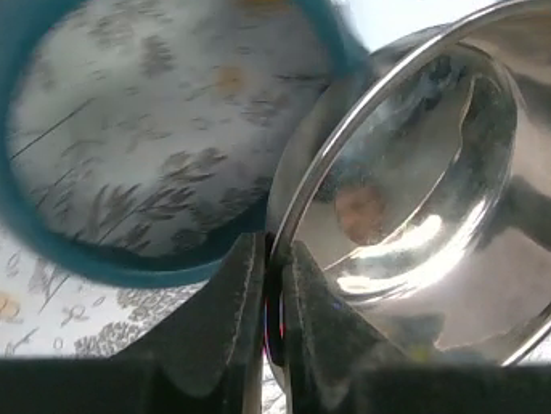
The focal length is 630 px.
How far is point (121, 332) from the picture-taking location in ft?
1.032

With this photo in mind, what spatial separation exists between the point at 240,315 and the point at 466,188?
0.125 m

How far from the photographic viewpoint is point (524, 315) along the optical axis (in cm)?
19.2

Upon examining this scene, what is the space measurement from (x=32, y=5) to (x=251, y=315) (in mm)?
121

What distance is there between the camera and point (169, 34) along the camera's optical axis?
0.263 metres

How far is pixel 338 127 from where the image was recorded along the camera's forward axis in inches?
4.92

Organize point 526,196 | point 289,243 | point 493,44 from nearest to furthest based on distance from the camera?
1. point 289,243
2. point 493,44
3. point 526,196

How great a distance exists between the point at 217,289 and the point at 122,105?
181 millimetres

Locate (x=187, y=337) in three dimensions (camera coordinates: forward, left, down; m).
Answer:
(0.087, 0.012, 0.018)

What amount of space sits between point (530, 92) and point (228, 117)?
144 mm

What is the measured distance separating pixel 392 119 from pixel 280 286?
6.9cm

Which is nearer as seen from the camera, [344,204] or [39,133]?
[344,204]

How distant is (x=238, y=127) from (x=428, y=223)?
0.119 meters

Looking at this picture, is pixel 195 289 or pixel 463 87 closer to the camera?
pixel 463 87

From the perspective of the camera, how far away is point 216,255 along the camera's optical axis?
0.294 m

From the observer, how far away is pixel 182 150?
28.6 centimetres

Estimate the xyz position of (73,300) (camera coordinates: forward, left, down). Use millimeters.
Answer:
(299, 95, 44)

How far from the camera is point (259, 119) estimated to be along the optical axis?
29.3 cm

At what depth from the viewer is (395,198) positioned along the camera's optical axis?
19.3 centimetres

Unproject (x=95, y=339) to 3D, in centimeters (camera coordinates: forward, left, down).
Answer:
(31.1, 8.8, 6.4)

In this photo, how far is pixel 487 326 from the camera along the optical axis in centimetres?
19.4

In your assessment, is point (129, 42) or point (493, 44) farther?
point (129, 42)

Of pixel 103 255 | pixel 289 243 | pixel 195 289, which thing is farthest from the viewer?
pixel 195 289
